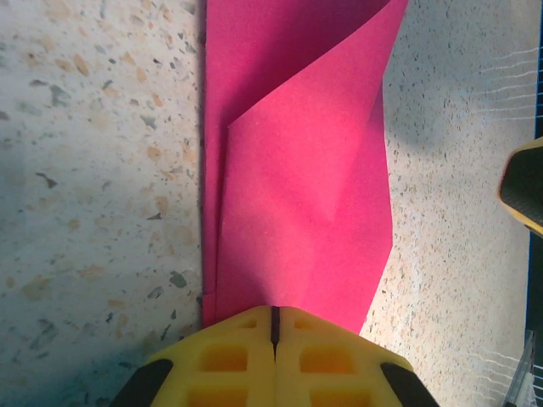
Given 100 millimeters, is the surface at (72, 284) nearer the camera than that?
Yep.
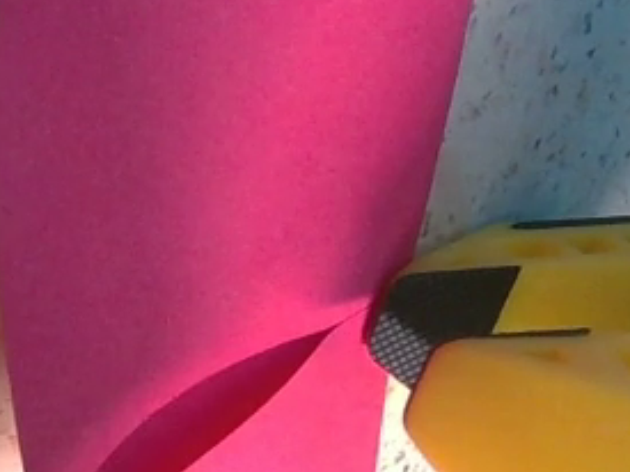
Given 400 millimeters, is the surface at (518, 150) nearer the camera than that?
Yep.
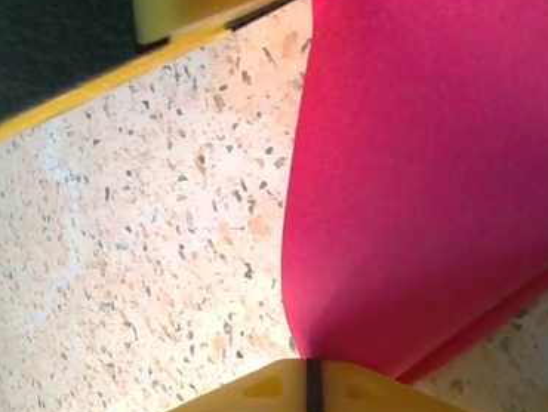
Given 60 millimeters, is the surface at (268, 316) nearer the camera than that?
Nope.
